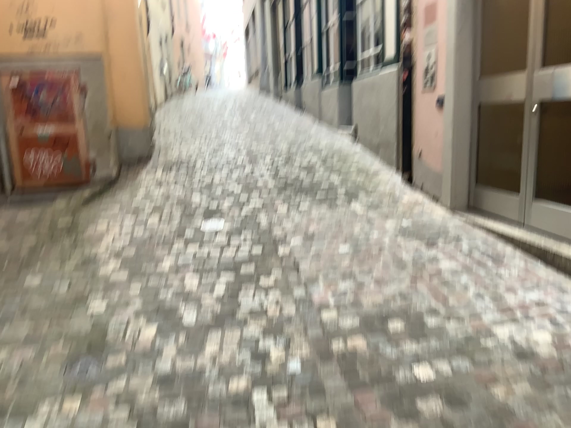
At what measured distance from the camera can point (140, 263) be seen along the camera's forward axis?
3256 millimetres

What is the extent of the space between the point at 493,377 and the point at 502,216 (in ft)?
6.45

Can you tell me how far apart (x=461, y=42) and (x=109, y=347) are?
345 cm

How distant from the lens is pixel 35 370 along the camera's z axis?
2.12m

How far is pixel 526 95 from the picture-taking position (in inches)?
129

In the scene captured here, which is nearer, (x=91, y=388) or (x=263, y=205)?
(x=91, y=388)

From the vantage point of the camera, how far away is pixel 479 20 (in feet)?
12.6

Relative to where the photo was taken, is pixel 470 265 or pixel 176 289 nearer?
pixel 176 289

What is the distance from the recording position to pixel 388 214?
4191 mm

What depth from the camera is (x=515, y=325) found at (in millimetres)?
2367

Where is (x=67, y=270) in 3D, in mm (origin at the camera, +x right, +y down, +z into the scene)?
(-1413, 367, 3154)

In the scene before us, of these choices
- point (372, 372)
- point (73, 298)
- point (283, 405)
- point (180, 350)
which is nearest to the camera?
point (283, 405)

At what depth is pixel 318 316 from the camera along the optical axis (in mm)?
2559

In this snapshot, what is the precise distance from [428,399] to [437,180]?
9.24 feet

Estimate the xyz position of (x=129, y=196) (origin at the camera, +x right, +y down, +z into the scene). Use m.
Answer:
(-1.55, -0.18, 4.88)

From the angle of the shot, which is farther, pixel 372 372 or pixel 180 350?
pixel 180 350

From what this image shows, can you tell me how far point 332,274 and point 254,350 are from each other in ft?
3.16

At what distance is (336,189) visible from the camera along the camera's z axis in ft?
16.2

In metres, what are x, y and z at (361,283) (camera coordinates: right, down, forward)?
(0.49, 0.42, 2.92)

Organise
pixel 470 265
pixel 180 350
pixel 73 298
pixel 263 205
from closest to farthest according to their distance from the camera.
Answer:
pixel 180 350
pixel 73 298
pixel 470 265
pixel 263 205

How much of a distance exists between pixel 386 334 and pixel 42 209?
3570 millimetres

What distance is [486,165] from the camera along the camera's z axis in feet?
14.9

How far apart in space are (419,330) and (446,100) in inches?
93.6
